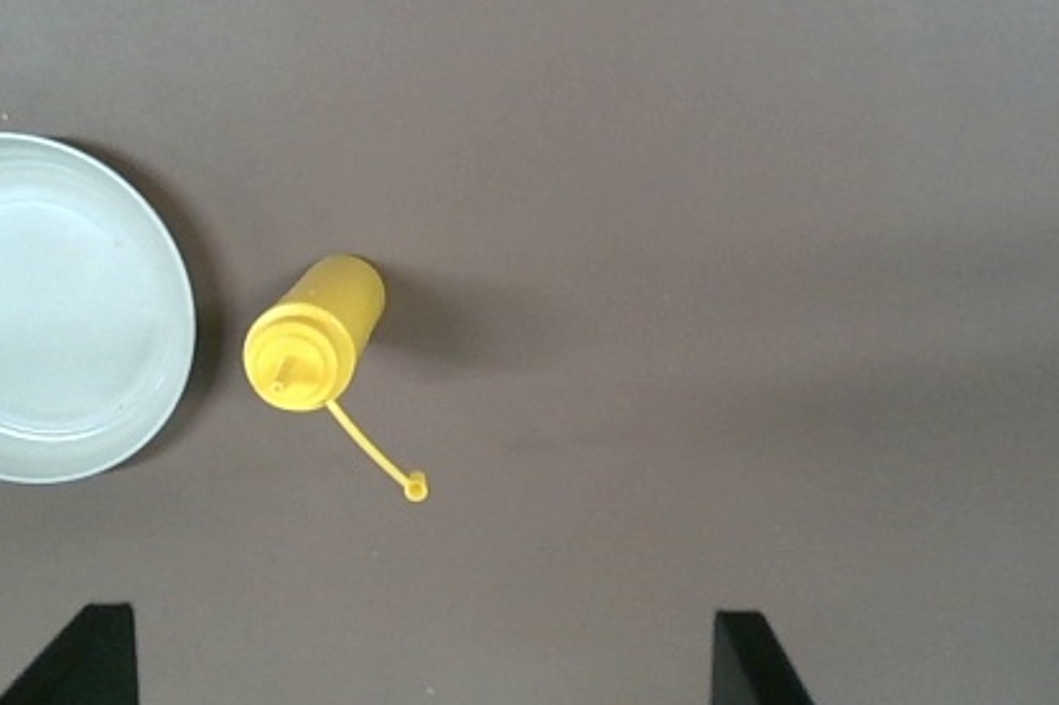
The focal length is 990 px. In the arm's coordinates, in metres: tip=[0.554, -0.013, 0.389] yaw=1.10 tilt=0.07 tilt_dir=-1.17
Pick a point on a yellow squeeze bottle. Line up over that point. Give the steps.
Yellow squeeze bottle: pixel (301, 352)
Spot straight below the gripper: (503, 262)
Error right in the image: about -0.080 m
Error up in the image: about -0.014 m
Image right, in the arm's axes = (cos(yaw), sin(yaw)) = (cos(1.10), sin(1.10)) = (0.454, 0.891)
Image up, in the arm's axes = (-sin(yaw), cos(yaw)) = (-0.891, 0.454)
Move = error right * image right + error up * image up = -0.080 * (0.454, 0.891) + (-0.014) * (-0.891, 0.454) = (-0.024, -0.078) m
Target = tip + move = (0.554, -0.013) + (-0.024, -0.078) = (0.530, -0.091) m
Length of the move = sqrt((-0.024)^2 + (-0.078)^2) = 0.082 m
Lined up before moving (within 0.02 m)? 0.082 >= 0.02, so no
